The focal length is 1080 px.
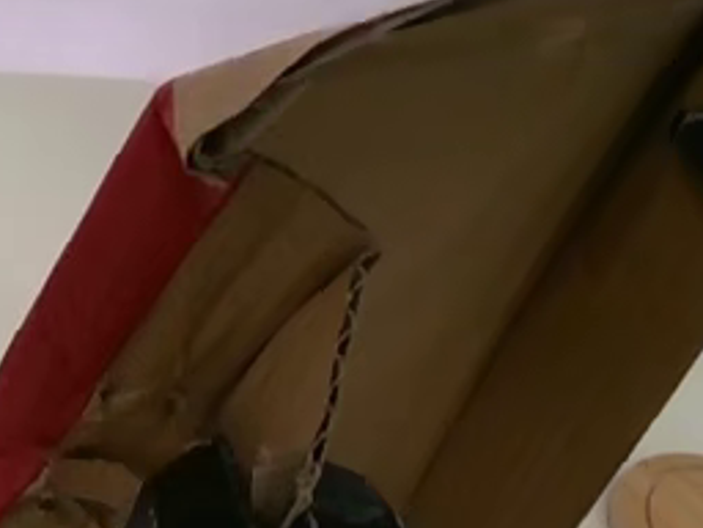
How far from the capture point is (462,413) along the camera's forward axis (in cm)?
22.9

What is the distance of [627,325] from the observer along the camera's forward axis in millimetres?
226

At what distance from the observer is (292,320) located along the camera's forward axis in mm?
87

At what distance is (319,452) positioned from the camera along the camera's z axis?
0.081 m

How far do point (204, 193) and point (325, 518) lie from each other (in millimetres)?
25

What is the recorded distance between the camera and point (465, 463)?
0.234m

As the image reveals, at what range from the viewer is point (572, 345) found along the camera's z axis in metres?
0.227

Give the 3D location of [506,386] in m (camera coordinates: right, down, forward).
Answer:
(0.030, 0.025, 0.229)

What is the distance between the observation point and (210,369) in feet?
0.286

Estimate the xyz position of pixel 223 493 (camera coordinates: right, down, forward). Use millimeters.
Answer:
(-9, 16, 77)

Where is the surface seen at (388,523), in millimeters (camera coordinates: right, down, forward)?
(2, 18, 75)

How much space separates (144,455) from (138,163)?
0.082 ft

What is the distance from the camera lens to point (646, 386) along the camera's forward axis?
0.231m

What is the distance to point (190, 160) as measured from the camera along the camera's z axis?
78 mm

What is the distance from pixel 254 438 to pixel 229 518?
12mm
